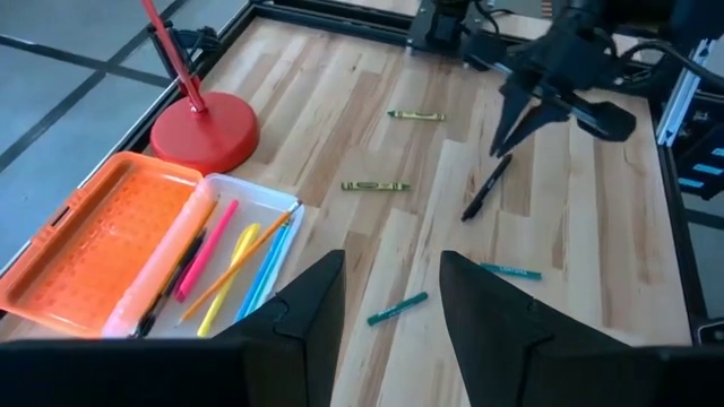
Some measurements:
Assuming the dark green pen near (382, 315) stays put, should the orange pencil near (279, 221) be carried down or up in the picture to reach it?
down
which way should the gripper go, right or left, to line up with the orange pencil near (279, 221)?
left
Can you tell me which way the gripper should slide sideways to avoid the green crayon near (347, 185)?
right
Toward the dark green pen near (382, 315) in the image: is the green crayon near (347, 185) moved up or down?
down
